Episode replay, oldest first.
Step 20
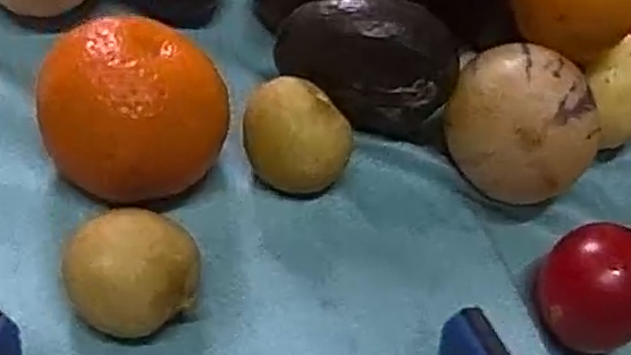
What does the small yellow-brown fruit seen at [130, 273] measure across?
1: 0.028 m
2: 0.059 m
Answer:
1
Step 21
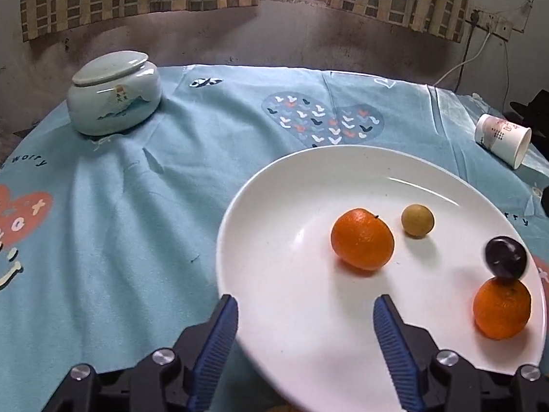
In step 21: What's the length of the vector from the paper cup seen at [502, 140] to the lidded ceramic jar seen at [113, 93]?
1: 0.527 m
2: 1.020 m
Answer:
1
